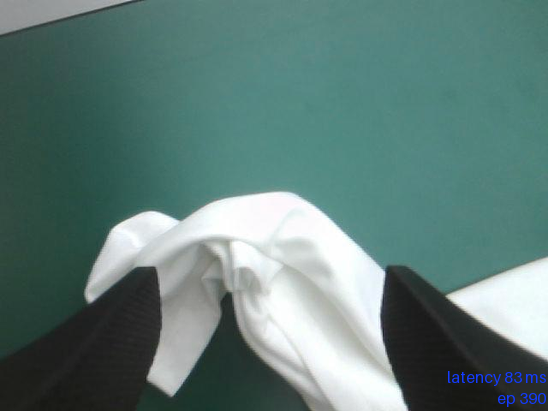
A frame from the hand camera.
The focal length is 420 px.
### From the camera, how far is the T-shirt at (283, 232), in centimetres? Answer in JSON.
{"value_cm": 22.2}

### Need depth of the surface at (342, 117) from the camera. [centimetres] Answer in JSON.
{"value_cm": 27.1}

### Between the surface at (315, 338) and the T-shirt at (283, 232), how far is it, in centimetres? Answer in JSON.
{"value_cm": 5.6}

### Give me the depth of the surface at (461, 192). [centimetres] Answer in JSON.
{"value_cm": 26.5}

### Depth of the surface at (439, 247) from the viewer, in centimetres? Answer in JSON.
{"value_cm": 25.5}

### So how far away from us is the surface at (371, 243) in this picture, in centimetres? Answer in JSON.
{"value_cm": 25.2}

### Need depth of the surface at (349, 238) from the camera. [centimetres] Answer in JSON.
{"value_cm": 24.0}

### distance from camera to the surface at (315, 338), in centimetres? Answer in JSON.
{"value_cm": 21.8}

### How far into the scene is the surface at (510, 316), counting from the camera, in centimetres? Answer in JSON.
{"value_cm": 24.4}

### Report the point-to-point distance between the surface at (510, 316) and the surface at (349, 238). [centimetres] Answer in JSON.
{"value_cm": 10.3}

